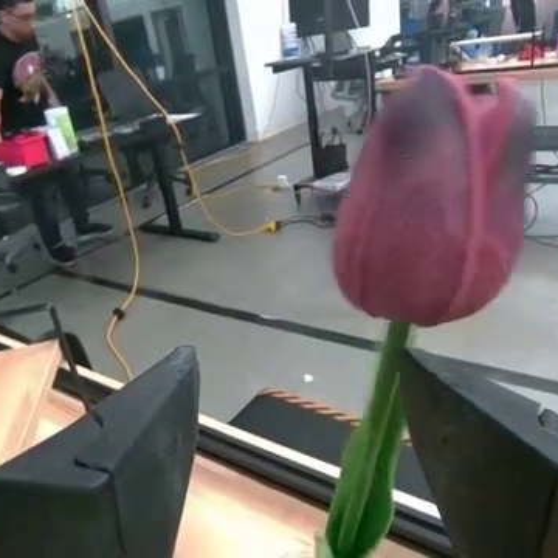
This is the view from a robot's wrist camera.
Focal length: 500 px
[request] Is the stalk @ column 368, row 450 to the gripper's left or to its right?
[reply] Going by the photo, right.
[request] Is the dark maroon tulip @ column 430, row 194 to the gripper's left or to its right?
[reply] Going by the photo, right.
